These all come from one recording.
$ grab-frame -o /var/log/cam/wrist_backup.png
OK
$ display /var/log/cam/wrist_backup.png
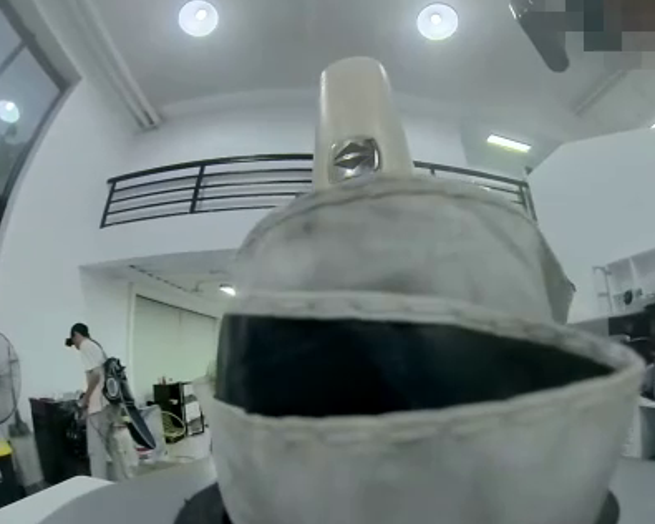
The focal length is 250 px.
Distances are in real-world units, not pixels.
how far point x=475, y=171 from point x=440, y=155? 0.58m
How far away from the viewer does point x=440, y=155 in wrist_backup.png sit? 3.43m
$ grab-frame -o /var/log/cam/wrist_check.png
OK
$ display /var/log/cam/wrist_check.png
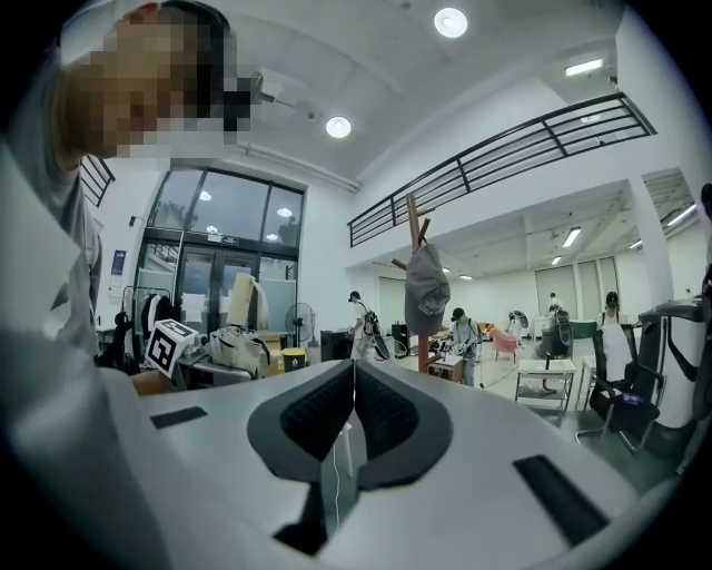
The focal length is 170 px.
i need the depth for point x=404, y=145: 3.18m
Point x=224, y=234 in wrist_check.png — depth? 2.92m
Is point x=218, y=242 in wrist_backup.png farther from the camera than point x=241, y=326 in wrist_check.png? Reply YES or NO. YES
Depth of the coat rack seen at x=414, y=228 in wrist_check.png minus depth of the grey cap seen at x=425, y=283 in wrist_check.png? 0.13m
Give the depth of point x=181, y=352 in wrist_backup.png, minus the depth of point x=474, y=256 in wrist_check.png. 1.12m
